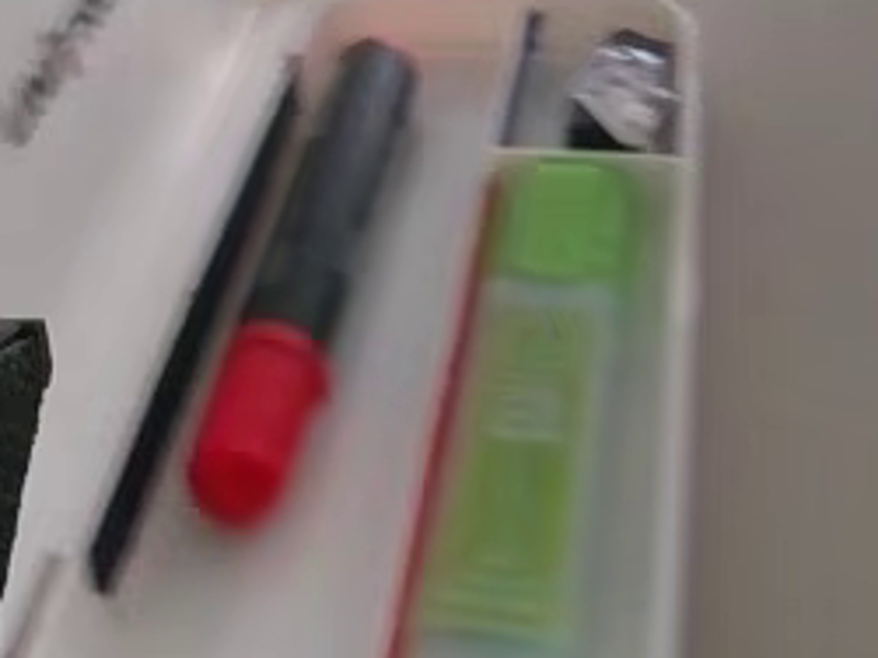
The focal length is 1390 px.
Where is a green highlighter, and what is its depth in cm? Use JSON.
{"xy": [498, 617], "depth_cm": 19.3}
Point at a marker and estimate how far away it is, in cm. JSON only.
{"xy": [271, 379], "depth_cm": 23.1}
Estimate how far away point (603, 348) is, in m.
0.23
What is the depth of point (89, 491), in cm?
22.4
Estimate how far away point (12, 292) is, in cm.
21.7
